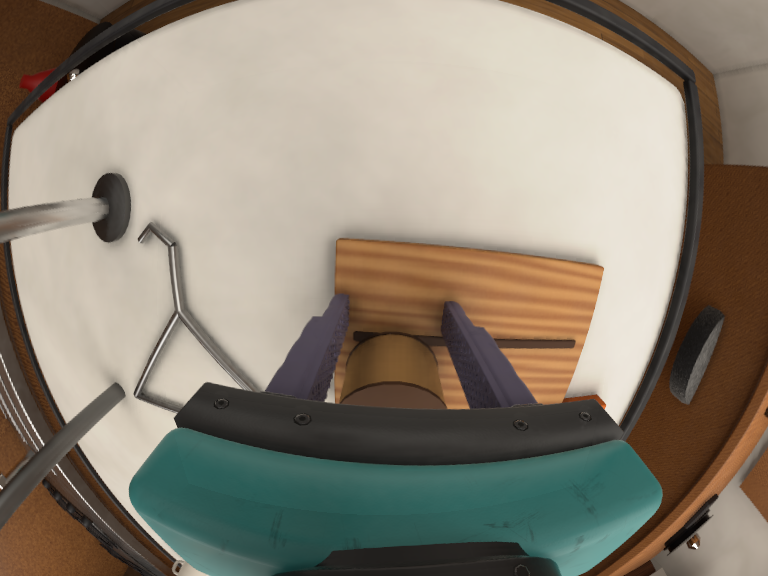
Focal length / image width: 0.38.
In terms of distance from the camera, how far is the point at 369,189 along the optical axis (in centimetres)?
19.4

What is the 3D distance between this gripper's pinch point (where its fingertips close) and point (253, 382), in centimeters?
15.4

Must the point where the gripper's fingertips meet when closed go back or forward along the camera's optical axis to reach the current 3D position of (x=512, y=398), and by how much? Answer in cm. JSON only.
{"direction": "back", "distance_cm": 11.3}

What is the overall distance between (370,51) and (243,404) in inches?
9.01

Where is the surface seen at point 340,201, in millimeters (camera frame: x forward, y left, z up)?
(197, 31, 61)

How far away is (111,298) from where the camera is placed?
8.82 inches

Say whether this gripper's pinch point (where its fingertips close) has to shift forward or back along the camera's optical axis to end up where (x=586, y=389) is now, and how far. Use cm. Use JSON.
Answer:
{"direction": "forward", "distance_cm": 3.6}

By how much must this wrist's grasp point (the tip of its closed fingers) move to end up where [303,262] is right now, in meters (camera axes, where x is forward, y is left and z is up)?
(0.003, 0.069, 0.037)

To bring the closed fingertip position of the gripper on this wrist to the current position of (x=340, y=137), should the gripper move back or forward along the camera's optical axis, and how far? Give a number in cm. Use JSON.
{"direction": "back", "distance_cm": 2.3}

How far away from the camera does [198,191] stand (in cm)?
19.4

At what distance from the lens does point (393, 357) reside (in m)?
0.177

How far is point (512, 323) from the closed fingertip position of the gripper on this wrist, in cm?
9.2

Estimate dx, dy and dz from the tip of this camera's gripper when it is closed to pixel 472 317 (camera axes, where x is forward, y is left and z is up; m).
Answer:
(0.000, -0.057, -0.004)

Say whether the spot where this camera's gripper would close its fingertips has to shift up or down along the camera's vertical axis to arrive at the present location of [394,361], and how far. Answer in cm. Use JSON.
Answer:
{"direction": "down", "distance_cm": 2.7}

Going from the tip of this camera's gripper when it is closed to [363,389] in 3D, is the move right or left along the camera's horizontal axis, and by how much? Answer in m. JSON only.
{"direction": "left", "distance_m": 0.020}

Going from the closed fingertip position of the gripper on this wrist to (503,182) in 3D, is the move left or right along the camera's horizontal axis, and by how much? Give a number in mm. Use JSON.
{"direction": "right", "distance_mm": 79}

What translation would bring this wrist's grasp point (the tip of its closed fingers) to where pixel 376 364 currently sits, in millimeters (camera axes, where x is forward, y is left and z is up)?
(-35, 13, -28)

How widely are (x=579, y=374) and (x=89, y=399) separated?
70.8cm

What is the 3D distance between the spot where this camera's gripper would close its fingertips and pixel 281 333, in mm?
98
